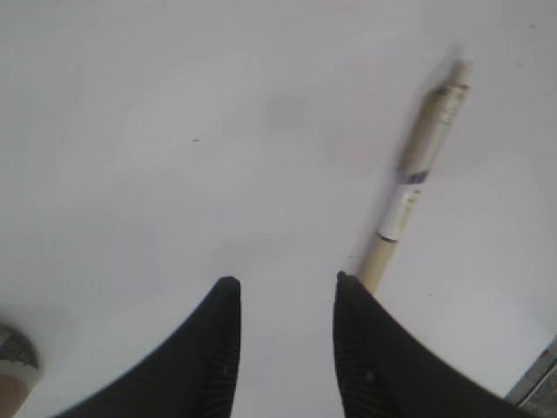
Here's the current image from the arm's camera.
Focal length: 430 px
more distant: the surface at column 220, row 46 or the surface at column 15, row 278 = the surface at column 15, row 278
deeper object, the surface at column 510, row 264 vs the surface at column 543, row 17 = the surface at column 510, row 264
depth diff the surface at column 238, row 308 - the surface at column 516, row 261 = -0.125 meters
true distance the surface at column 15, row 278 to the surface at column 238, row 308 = 0.200 meters
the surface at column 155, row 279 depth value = 0.249 meters
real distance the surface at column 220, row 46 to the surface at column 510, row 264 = 0.193 meters
